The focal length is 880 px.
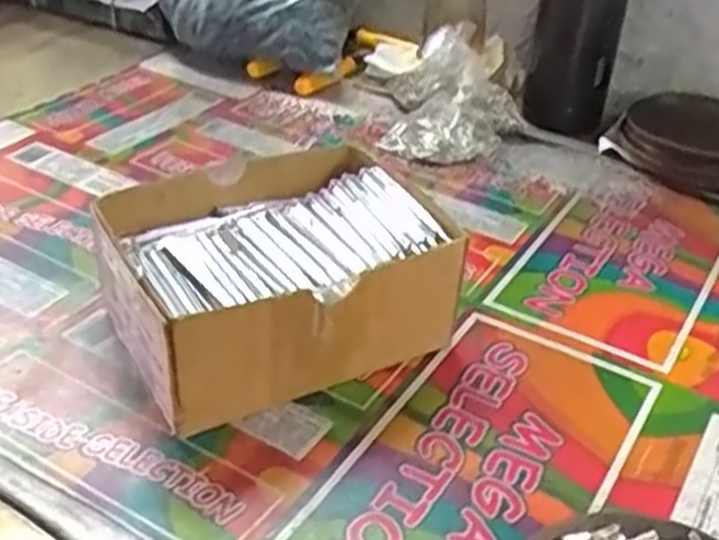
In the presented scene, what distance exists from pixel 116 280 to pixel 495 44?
1.432ft

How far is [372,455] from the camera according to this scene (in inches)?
15.97

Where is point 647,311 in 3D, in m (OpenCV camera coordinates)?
(0.167, 0.024, 0.507)

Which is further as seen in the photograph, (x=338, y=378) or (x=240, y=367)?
(x=338, y=378)

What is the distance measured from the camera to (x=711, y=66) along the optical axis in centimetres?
68.8

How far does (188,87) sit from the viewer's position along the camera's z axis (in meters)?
0.715

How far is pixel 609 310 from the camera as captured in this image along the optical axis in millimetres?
506

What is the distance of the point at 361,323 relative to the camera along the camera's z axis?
1.371 ft

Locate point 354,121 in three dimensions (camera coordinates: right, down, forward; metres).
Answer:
(-0.004, -0.115, 0.679)

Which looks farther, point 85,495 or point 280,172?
point 280,172

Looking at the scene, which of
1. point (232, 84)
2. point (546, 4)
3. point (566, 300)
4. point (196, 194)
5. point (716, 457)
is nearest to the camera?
point (716, 457)

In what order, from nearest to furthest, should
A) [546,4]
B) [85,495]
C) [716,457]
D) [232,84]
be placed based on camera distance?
[85,495] → [716,457] → [546,4] → [232,84]

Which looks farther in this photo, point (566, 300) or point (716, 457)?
point (566, 300)

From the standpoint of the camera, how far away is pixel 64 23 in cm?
79.1

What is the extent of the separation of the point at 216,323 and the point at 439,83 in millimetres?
356

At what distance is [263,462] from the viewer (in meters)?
0.397

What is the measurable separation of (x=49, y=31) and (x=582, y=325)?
1.796 ft

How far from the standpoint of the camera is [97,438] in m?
0.401

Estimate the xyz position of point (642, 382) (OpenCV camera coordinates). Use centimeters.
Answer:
(14.7, 5.8, 45.4)

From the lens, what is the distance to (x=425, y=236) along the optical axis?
0.440 m

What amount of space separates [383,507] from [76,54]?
521mm

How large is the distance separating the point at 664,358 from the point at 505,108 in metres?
0.267

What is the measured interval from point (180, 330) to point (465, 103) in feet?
1.129
